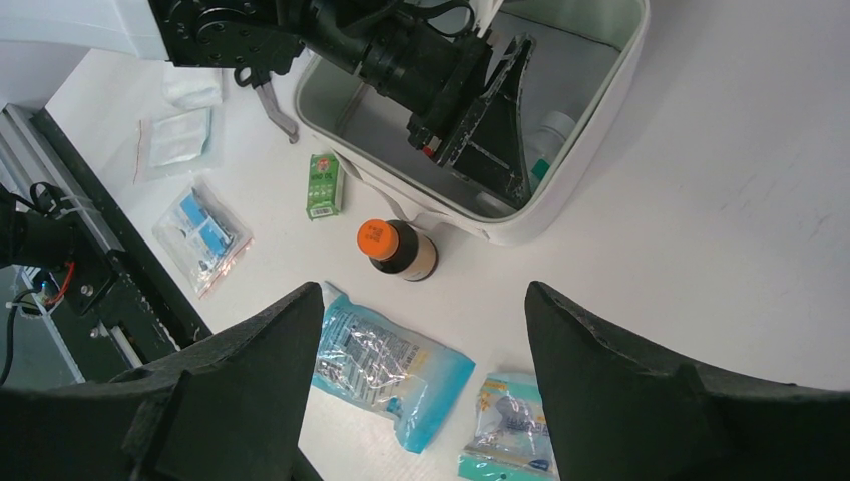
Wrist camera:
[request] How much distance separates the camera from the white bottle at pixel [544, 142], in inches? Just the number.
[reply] 13.9
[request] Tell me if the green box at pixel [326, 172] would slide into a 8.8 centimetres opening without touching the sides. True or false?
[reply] True.
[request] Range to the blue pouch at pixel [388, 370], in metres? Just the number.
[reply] 0.385
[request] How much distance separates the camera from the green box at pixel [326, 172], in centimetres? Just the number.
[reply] 44.4
